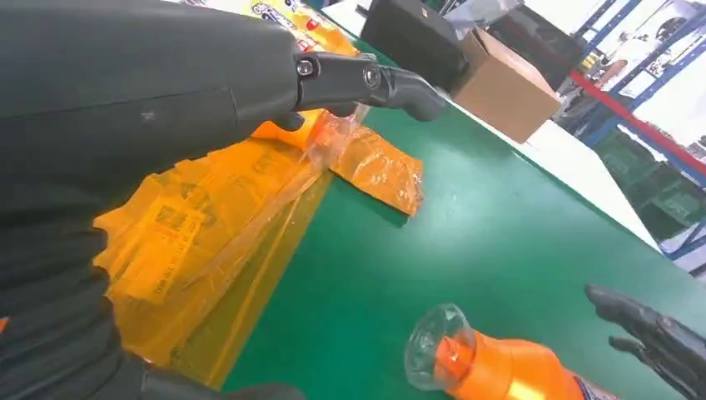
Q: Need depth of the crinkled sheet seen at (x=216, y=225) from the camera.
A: Approximately 26.2 cm.
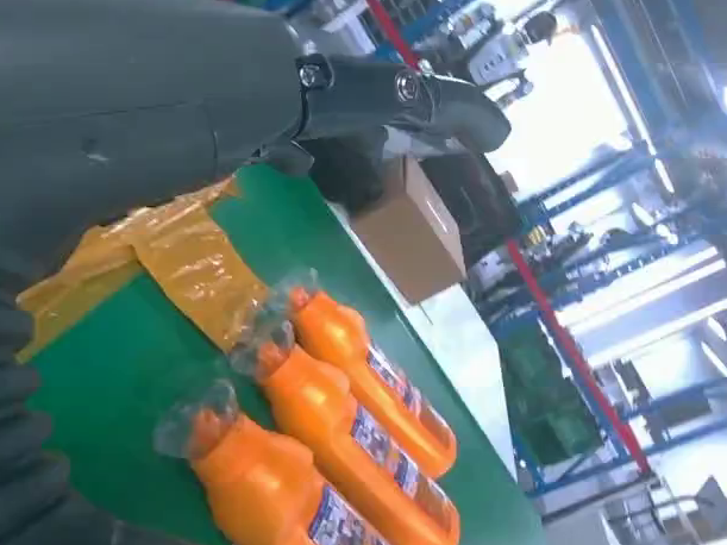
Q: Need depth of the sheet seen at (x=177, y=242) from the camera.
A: Approximately 47.0 cm.
